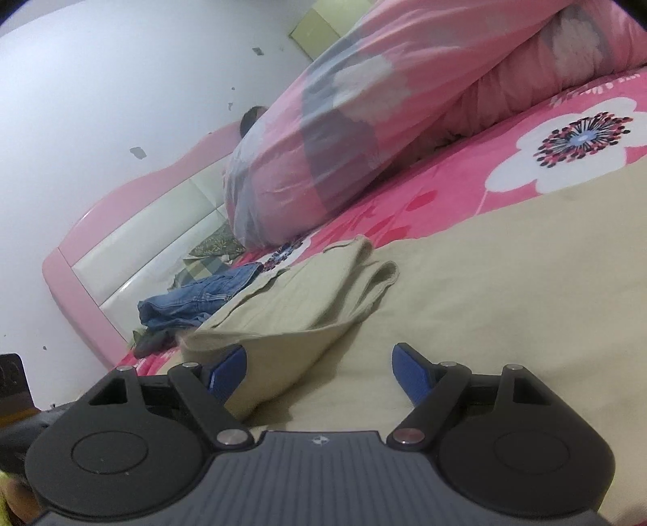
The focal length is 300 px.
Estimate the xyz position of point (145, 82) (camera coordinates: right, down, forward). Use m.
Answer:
(-0.936, -1.038, 1.151)

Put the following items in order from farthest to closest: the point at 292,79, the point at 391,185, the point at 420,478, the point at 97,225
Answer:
the point at 292,79 → the point at 97,225 → the point at 391,185 → the point at 420,478

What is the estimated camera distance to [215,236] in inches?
41.32

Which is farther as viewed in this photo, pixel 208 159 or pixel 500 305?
pixel 208 159

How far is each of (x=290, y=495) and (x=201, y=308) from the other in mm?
586

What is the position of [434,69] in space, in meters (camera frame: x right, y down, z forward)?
(0.175, -0.325, 0.366)

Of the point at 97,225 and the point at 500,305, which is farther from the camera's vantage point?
the point at 97,225

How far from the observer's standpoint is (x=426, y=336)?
143mm

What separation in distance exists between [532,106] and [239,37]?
2073mm

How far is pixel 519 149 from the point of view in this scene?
30.1 centimetres

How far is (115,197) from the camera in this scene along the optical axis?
1.003 meters

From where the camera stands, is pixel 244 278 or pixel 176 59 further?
pixel 176 59

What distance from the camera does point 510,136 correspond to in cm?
34.6

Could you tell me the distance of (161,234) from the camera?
1.069m

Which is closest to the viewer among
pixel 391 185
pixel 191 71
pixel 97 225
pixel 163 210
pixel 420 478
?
pixel 420 478

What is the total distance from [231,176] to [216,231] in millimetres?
402

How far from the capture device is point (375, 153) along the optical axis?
50.8 centimetres

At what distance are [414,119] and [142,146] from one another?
4.105 feet

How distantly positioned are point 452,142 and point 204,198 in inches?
40.57

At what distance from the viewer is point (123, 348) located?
0.891 metres

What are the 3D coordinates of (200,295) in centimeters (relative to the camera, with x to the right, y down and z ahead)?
(-24.9, 3.5, 58.5)

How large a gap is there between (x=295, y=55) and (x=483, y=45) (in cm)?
211.2

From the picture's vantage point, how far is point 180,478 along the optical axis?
43mm
